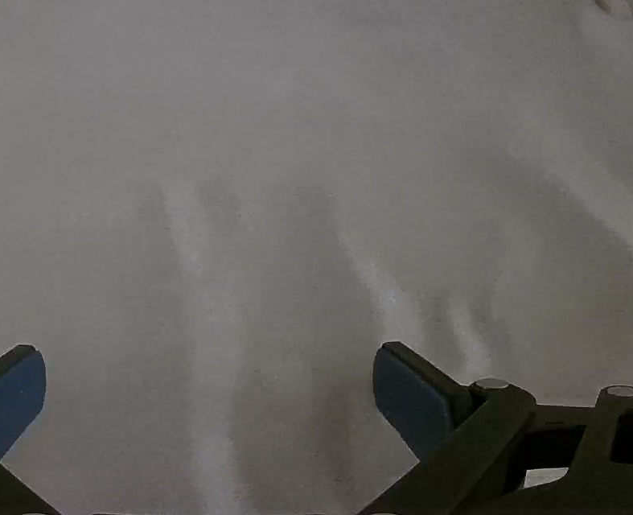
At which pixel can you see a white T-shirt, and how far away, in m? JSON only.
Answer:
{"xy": [210, 103], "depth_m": 0.219}

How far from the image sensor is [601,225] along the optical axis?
0.209 metres

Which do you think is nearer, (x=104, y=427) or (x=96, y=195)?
(x=104, y=427)

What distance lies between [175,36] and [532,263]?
0.169 metres

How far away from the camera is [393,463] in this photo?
157 mm

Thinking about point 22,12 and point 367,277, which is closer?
point 367,277

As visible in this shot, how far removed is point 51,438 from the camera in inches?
5.80

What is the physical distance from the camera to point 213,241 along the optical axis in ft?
0.616

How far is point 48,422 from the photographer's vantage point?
0.491ft

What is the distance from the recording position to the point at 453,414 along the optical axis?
0.356 ft

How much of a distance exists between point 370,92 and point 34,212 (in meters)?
0.136

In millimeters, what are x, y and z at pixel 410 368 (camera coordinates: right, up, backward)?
(21, -24, -128)

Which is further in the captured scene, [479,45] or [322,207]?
[479,45]

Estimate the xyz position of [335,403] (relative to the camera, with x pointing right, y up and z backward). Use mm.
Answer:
(6, -41, -165)

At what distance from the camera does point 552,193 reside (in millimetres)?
215

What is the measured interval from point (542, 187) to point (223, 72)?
0.434ft

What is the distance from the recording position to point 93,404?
0.155 metres

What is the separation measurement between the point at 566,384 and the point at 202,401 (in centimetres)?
11.1
